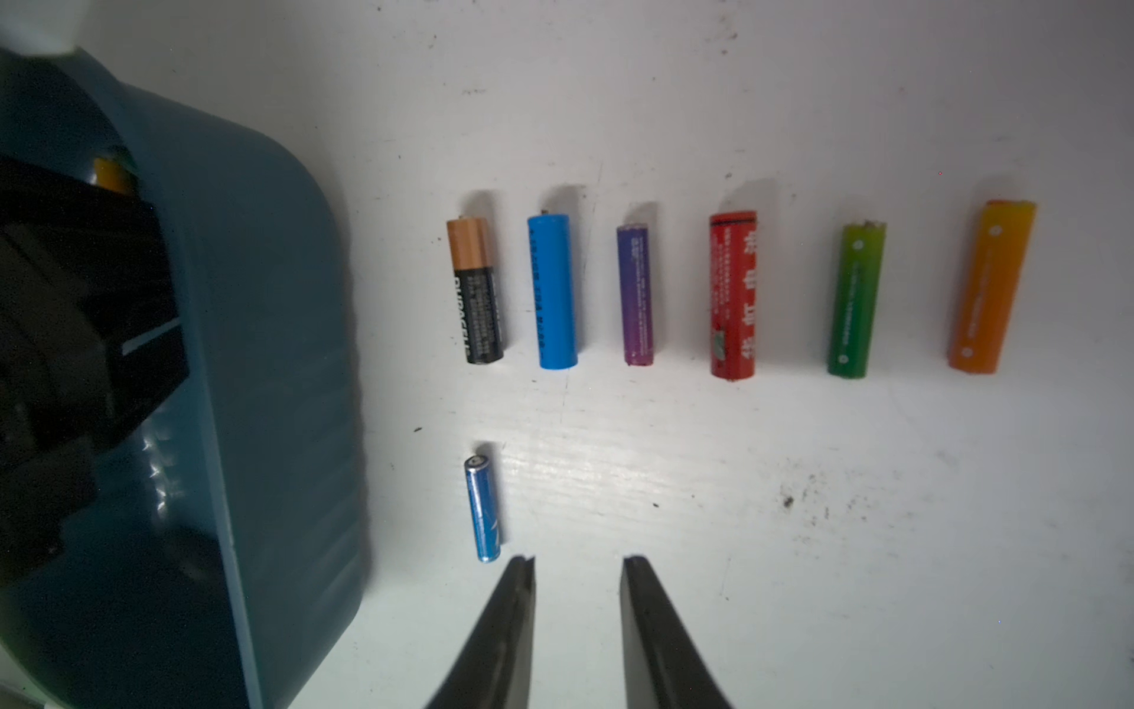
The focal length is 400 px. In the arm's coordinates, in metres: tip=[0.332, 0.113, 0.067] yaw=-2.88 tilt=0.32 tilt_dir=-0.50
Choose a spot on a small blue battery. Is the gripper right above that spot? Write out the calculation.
Small blue battery: pixel (549, 227)
Where the gripper would land: (607, 453)
Error right in the image: about -0.019 m
Error up in the image: about 0.077 m
Image right, in the arm's axes = (cos(yaw), sin(yaw)) = (cos(-2.88), sin(-2.88)) = (-0.966, -0.259)
Image up, in the arm's axes = (-sin(yaw), cos(yaw)) = (0.259, -0.966)
Move = error right * image right + error up * image up = -0.019 * (-0.966, -0.259) + 0.077 * (0.259, -0.966) = (0.038, -0.069) m
New position = tip + move = (0.332, 0.113) + (0.038, -0.069) = (0.370, 0.044) m
Distance to move = sqrt(0.038^2 + (-0.069)^2) = 0.079 m
Lined up (within 0.02 m)? 0.079 >= 0.02, so no
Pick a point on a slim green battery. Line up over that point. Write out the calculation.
Slim green battery: pixel (864, 237)
Where the gripper would land: (607, 453)
Error right in the image: about 0.072 m
Error up in the image: about 0.075 m
Image right, in the arm's axes = (cos(yaw), sin(yaw)) = (cos(-2.88), sin(-2.88)) = (-0.966, -0.259)
Image up, in the arm's axes = (-sin(yaw), cos(yaw)) = (0.259, -0.966)
Move = error right * image right + error up * image up = 0.072 * (-0.966, -0.259) + 0.075 * (0.259, -0.966) = (-0.050, -0.091) m
New position = tip + move = (0.332, 0.113) + (-0.050, -0.091) = (0.282, 0.022) m
Distance to move = sqrt((-0.050)^2 + (-0.091)^2) = 0.104 m
Lined up before moving (within 0.02 m)? 0.104 >= 0.02, so no
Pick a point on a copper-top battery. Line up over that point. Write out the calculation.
Copper-top battery: pixel (470, 249)
Where the gripper would land: (607, 453)
Error right in the image: about -0.047 m
Error up in the image: about 0.071 m
Image right, in the arm's axes = (cos(yaw), sin(yaw)) = (cos(-2.88), sin(-2.88)) = (-0.966, -0.259)
Image up, in the arm's axes = (-sin(yaw), cos(yaw)) = (0.259, -0.966)
Move = error right * image right + error up * image up = -0.047 * (-0.966, -0.259) + 0.071 * (0.259, -0.966) = (0.064, -0.056) m
New position = tip + move = (0.332, 0.113) + (0.064, -0.056) = (0.396, 0.057) m
Distance to move = sqrt(0.064^2 + (-0.056)^2) = 0.085 m
Lined up before moving (within 0.02 m)? 0.085 >= 0.02, so no
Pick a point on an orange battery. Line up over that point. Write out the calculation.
Orange battery: pixel (1006, 217)
Where the gripper would land: (607, 453)
Error right in the image: about 0.103 m
Error up in the image: about 0.079 m
Image right, in the arm's axes = (cos(yaw), sin(yaw)) = (cos(-2.88), sin(-2.88)) = (-0.966, -0.259)
Image up, in the arm's axes = (-sin(yaw), cos(yaw)) = (0.259, -0.966)
Move = error right * image right + error up * image up = 0.103 * (-0.966, -0.259) + 0.079 * (0.259, -0.966) = (-0.079, -0.103) m
New position = tip + move = (0.332, 0.113) + (-0.079, -0.103) = (0.253, 0.010) m
Distance to move = sqrt((-0.079)^2 + (-0.103)^2) = 0.130 m
Lined up before moving (within 0.02 m)? 0.130 >= 0.02, so no
